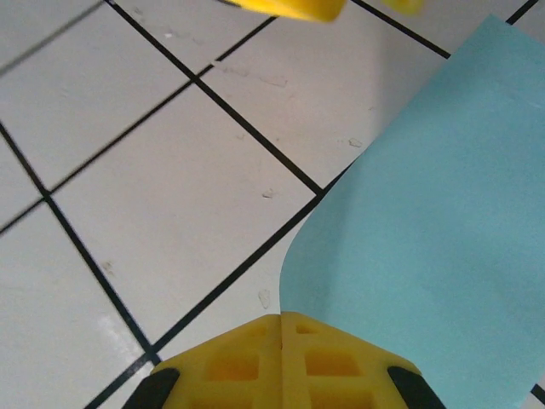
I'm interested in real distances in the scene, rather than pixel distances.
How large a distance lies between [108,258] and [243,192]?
7.1 centimetres

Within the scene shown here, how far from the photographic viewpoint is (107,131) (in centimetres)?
18.3

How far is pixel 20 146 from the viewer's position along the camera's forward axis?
0.613ft

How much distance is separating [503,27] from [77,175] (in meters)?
0.235

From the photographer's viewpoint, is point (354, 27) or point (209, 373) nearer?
point (209, 373)

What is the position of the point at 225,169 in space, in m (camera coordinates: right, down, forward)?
(-0.023, -0.019, 0.165)

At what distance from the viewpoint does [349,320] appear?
13.3cm

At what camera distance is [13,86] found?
20.4cm

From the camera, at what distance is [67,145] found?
0.600 ft

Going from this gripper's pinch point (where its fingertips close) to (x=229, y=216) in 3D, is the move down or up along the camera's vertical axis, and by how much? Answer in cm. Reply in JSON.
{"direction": "up", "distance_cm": 3.1}

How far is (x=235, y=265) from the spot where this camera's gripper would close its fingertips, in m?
0.059

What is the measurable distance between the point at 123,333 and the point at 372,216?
4.68 inches

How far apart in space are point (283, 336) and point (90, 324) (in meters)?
0.112

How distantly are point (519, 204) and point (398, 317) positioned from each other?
0.233ft

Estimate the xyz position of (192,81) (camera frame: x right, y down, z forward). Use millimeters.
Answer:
(-44, -71, 187)

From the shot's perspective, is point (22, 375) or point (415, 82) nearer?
point (22, 375)

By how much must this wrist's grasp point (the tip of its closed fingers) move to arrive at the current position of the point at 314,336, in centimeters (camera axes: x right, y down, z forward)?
(0.7, -0.5, -1.8)

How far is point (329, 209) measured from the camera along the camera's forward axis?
15.0 cm

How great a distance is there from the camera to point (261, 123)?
0.172 meters

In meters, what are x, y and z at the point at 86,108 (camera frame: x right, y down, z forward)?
(-0.106, -0.057, 0.190)

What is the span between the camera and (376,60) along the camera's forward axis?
0.579 ft

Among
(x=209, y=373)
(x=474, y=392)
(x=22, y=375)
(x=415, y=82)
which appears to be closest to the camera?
(x=209, y=373)

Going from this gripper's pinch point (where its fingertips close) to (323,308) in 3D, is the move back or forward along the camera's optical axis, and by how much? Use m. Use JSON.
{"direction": "forward", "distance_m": 0.043}

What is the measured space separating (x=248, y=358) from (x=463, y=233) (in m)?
0.111

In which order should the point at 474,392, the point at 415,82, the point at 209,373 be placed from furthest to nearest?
the point at 415,82, the point at 474,392, the point at 209,373

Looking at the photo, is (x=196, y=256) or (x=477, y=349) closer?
(x=477, y=349)

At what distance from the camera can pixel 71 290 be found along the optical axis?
15.3 centimetres
